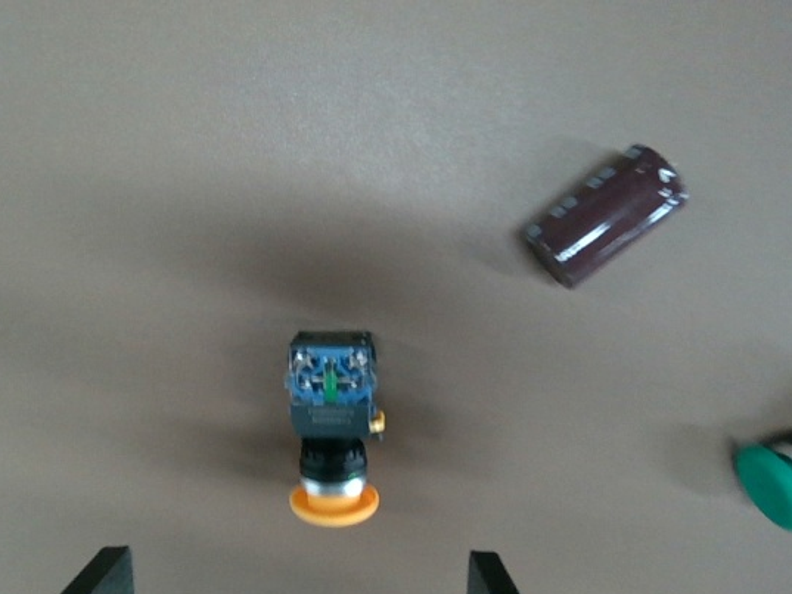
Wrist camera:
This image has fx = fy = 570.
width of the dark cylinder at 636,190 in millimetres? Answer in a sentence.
The real width of the dark cylinder at 636,190 is roughly 28 mm.
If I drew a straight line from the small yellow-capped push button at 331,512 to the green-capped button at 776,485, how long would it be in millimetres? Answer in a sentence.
As the crow flies, the small yellow-capped push button at 331,512 to the green-capped button at 776,485 is 188 mm.
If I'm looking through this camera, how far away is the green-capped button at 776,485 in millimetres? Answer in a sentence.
The camera is separated from the green-capped button at 776,485 by 238 mm.
